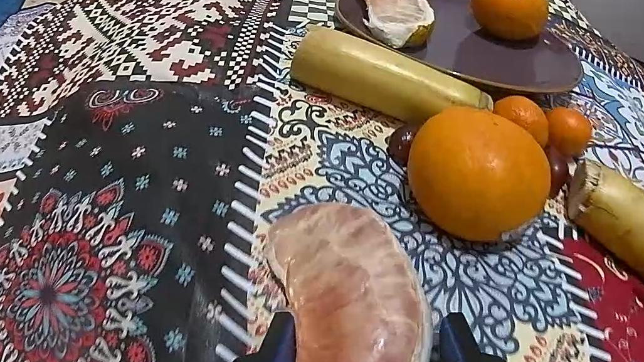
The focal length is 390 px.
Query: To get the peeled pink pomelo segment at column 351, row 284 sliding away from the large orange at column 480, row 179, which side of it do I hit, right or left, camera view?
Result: Right
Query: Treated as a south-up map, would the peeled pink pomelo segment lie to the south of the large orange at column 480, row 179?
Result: No
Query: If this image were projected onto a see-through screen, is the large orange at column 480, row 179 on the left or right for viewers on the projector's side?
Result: Right
